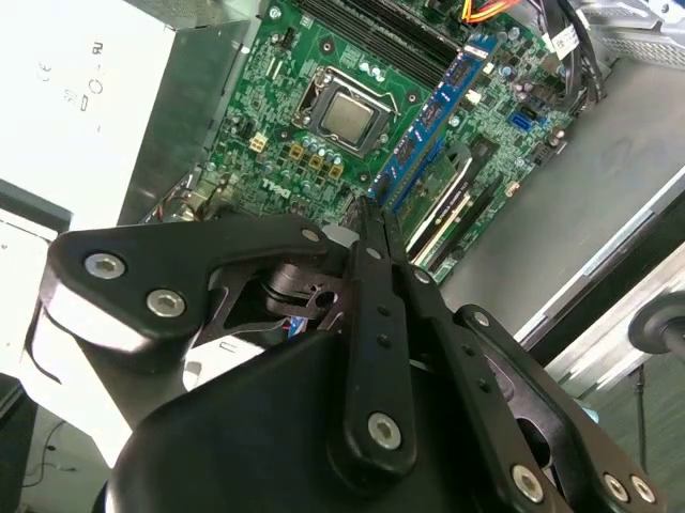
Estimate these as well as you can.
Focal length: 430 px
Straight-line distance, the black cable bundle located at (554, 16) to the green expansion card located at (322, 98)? ~6.5 in.
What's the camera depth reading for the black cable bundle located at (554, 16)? ~9.4 in.
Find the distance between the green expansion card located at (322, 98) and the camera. ~12.9 in.
